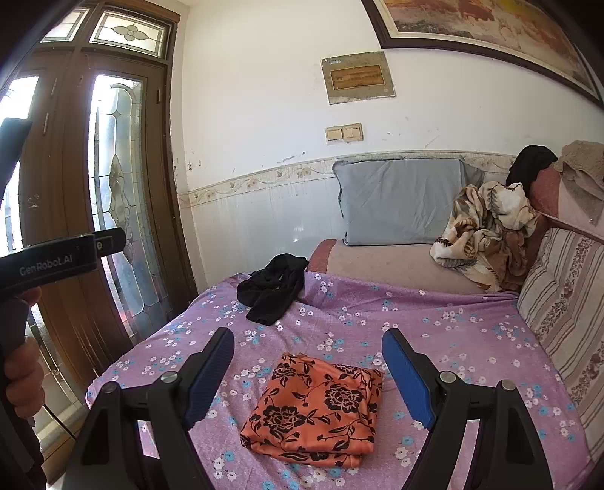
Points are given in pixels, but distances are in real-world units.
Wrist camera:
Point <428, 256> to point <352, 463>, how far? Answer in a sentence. The distance is about 728 mm.
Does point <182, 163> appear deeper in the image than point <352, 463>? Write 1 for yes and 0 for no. 1
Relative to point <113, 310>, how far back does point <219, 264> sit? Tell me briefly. About 586 mm further away.
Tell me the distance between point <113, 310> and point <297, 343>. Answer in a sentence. I get 936 mm.
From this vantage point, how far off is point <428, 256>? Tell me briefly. 778 mm or so.
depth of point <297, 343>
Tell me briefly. 677 mm or so.
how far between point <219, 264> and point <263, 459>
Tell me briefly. 1266 mm or so.
